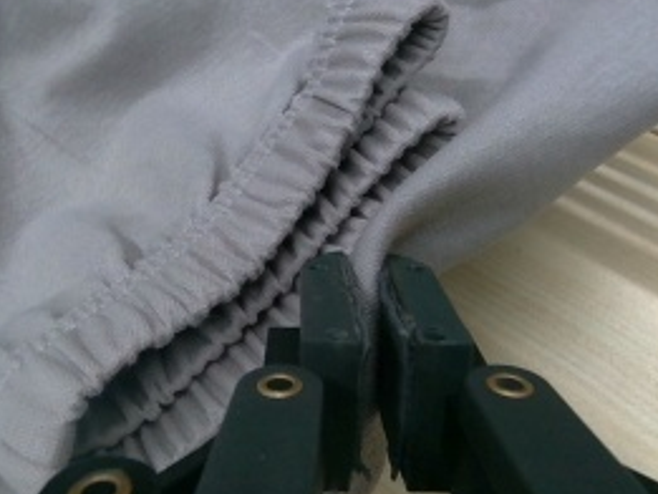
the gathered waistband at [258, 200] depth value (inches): 3.9
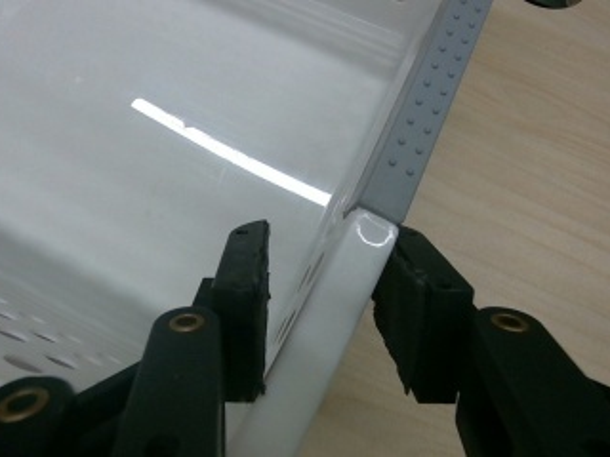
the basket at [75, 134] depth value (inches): 7.3
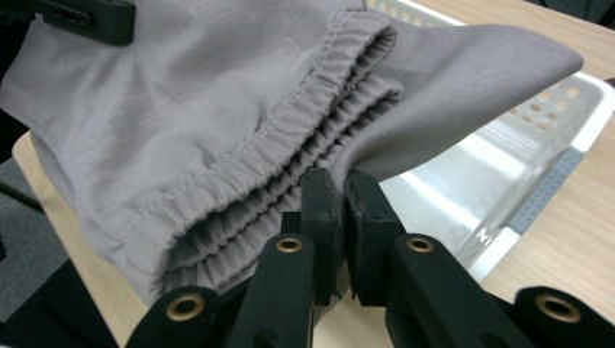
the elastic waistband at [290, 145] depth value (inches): 4.5
